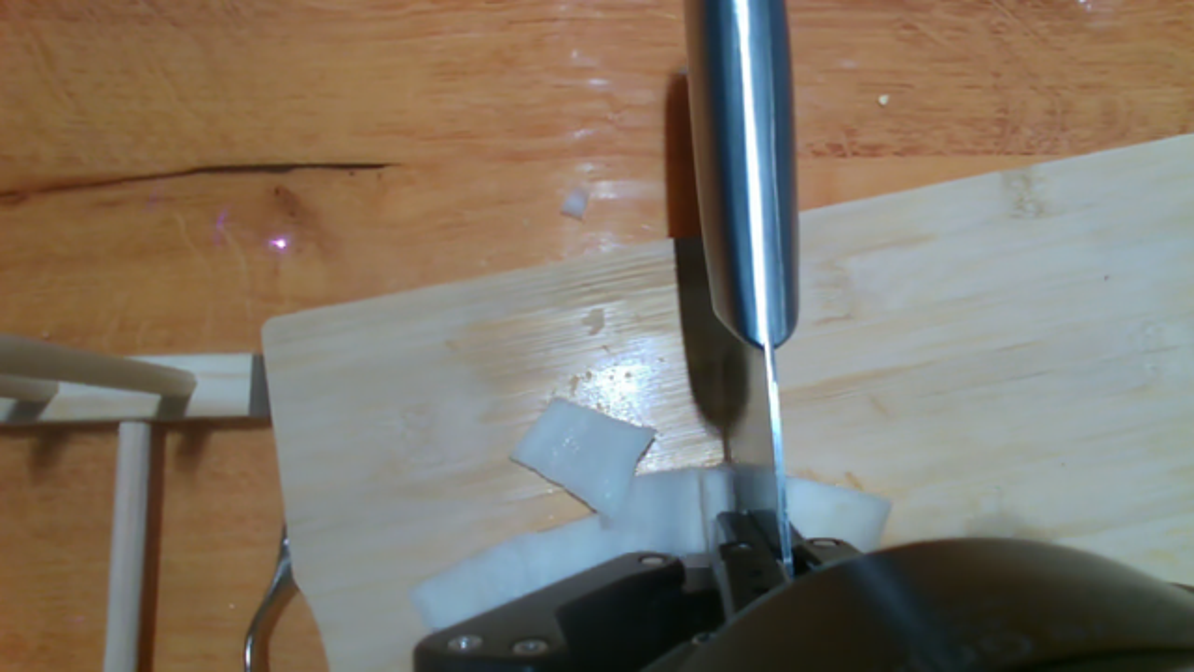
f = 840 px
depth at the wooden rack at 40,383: 25 centimeters
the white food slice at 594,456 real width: 3 centimeters
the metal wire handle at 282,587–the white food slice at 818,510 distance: 17 centimeters
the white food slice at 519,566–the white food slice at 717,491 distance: 6 centimeters
